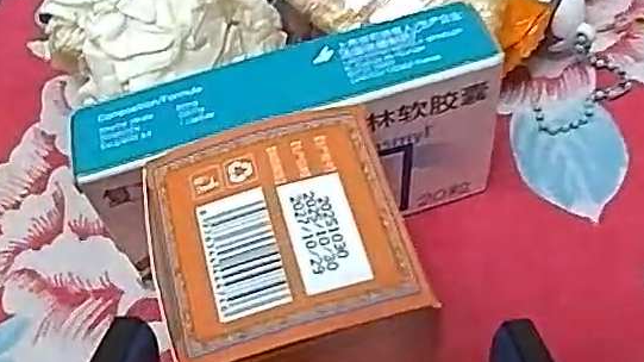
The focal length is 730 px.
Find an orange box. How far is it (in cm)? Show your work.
Location: (301, 305)
Endpoints: (165, 309), (409, 237)
Apparent size = sqrt((409 - 165)^2 + (309 - 237)^2) = 254 px
Real size ≈ 4.2 cm
Depth = focal length * real size / apparent size = 730 * 4.2 / 254 = 12.1 cm
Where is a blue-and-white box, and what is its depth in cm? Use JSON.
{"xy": [427, 74], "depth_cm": 14.3}
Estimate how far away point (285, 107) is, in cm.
14.0
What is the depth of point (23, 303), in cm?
17.5
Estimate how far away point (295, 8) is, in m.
0.195
